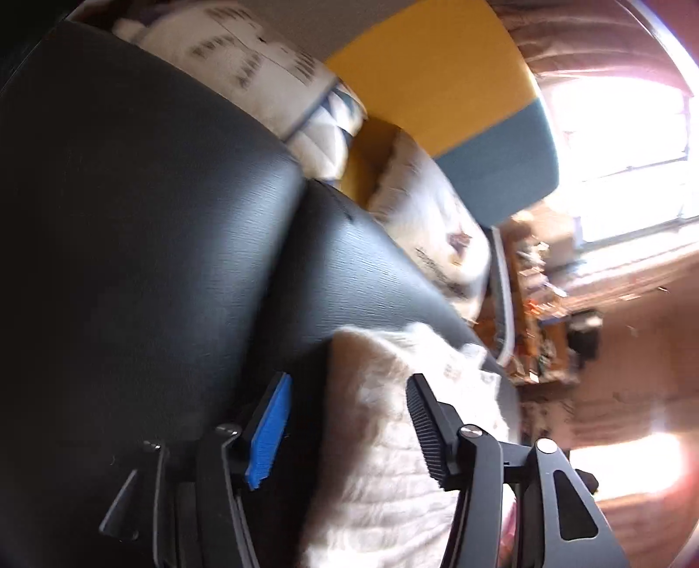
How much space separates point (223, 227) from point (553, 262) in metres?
1.80

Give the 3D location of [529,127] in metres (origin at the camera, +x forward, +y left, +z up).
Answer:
(0.503, -0.510, 0.509)

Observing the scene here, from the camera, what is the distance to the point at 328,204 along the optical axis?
192 mm

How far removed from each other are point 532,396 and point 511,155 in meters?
2.62

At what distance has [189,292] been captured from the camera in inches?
4.20

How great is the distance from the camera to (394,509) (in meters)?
0.12

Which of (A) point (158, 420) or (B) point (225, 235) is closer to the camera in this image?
(A) point (158, 420)

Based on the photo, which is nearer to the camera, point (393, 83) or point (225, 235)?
point (225, 235)

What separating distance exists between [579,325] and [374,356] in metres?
2.72

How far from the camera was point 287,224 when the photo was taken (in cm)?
16.0

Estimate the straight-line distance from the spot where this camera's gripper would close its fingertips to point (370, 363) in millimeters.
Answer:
13

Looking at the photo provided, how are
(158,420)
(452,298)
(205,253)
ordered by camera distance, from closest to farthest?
(158,420), (205,253), (452,298)

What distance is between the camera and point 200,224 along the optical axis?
0.375 feet

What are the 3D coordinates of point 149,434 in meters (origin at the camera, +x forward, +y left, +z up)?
(0.079, 0.082, -0.052)

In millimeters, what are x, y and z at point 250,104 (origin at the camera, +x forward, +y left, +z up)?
(281, 139, 286)

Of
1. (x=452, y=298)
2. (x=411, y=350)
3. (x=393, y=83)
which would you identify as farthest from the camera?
(x=452, y=298)

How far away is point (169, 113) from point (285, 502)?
0.744 feet

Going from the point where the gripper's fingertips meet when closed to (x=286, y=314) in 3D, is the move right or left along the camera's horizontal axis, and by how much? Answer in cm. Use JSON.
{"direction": "left", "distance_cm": 3.4}

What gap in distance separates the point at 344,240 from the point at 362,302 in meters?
0.05

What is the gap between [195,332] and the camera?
10.6cm

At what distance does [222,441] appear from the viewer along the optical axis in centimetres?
7.0

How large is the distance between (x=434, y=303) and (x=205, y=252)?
0.756 ft

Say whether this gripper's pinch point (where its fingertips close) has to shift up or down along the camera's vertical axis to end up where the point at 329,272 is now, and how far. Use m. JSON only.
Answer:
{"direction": "up", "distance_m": 0.057}

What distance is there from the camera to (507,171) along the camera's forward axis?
0.64 metres

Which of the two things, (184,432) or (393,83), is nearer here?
(184,432)

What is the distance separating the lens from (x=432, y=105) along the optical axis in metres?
0.50

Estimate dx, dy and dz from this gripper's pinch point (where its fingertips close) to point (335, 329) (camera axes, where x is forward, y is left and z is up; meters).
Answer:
(0.036, 0.008, 0.021)
